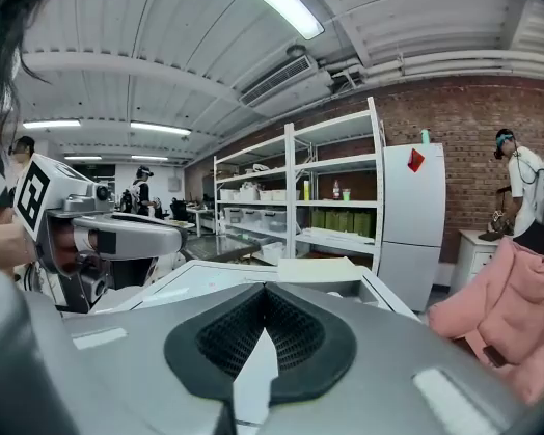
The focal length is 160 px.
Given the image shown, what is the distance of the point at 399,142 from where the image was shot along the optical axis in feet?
4.959

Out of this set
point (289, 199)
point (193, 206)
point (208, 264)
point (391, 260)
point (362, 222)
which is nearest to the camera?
point (208, 264)

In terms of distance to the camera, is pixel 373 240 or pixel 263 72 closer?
pixel 373 240

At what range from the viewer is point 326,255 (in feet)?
6.987

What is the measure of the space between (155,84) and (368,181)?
3468mm

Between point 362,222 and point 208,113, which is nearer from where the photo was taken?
point 362,222

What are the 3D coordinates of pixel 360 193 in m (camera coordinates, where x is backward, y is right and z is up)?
(-1.916, 1.173, 0.299)

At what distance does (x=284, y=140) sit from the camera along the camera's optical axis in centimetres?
194.0

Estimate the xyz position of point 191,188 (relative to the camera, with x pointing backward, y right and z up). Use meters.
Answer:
(-5.324, -2.982, 1.053)

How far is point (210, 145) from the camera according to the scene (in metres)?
4.553

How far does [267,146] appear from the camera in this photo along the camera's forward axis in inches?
87.61

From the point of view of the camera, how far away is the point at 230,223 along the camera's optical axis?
286.7 centimetres

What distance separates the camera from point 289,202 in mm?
1917

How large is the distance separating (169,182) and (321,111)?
5.735 meters

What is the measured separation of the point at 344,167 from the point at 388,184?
65.3cm

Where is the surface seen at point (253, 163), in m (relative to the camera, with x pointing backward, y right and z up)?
(-3.280, -0.393, 1.178)

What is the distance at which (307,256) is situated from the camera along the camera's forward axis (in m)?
2.217

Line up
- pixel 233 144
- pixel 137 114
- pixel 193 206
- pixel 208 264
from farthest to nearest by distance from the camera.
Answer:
pixel 193 206 > pixel 233 144 > pixel 137 114 > pixel 208 264

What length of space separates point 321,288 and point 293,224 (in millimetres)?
1503

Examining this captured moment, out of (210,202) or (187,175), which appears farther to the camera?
(187,175)

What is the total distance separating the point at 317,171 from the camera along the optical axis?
2.169 metres

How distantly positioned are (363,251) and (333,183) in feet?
3.671

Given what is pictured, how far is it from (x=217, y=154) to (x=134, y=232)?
4914 millimetres
